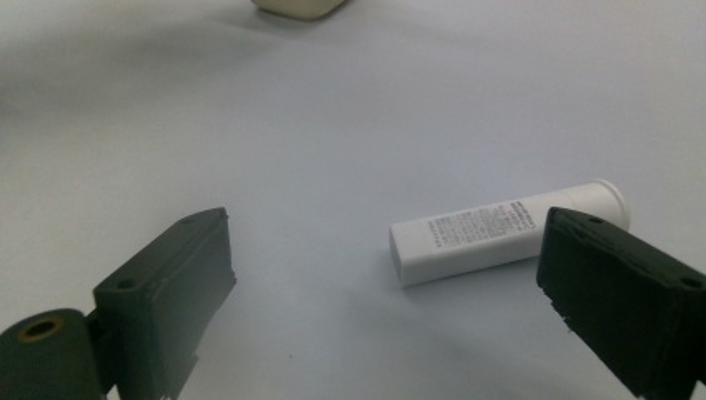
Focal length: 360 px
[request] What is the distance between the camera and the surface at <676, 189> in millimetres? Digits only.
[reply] 170
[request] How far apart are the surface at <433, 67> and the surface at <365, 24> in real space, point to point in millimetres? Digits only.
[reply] 80
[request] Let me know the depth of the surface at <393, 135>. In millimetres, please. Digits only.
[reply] 203
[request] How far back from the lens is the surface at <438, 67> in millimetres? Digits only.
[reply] 244
